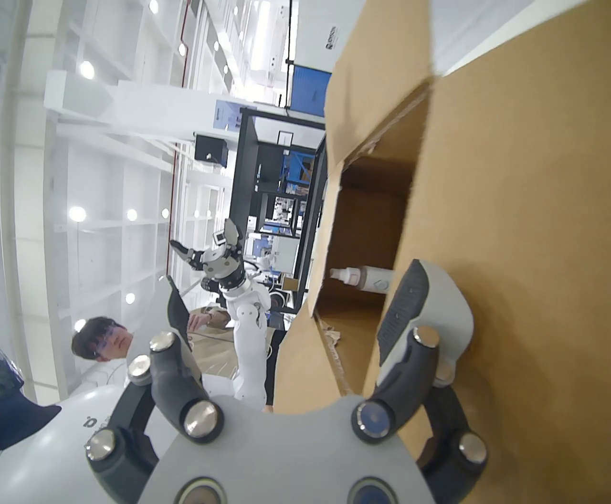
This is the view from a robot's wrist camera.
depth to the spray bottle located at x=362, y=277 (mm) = 356
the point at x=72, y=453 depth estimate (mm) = 298
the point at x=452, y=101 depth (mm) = 119
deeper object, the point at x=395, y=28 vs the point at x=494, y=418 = point at x=395, y=28
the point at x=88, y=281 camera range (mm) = 3576
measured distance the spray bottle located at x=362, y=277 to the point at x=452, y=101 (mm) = 269
